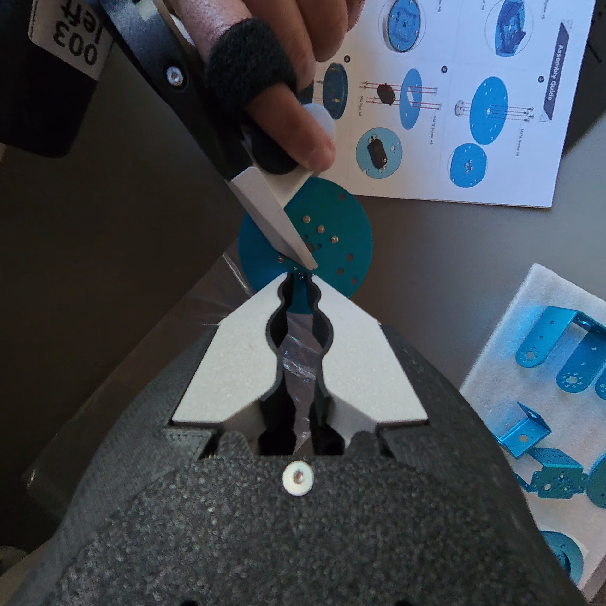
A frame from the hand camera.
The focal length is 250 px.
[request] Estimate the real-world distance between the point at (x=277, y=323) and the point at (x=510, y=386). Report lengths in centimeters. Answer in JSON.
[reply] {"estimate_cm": 28.0}
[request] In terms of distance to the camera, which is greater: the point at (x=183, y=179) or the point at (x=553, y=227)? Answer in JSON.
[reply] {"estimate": "point at (x=553, y=227)"}
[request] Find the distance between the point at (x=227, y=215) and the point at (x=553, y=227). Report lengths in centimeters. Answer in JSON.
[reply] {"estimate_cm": 29.9}
